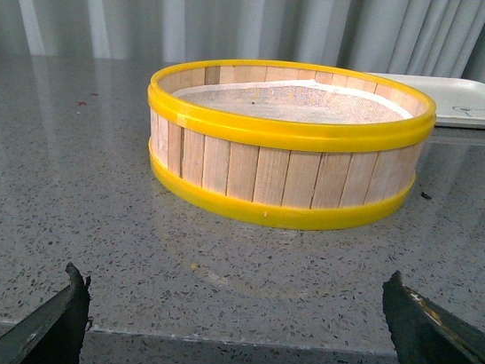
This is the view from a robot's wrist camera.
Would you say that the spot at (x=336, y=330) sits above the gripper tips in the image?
Nope.

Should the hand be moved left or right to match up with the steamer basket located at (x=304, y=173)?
Right, that's it.

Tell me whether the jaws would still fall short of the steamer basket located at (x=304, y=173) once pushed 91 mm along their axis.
yep

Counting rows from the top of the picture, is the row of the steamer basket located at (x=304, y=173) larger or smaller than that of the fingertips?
The row number is smaller for the steamer basket located at (x=304, y=173).

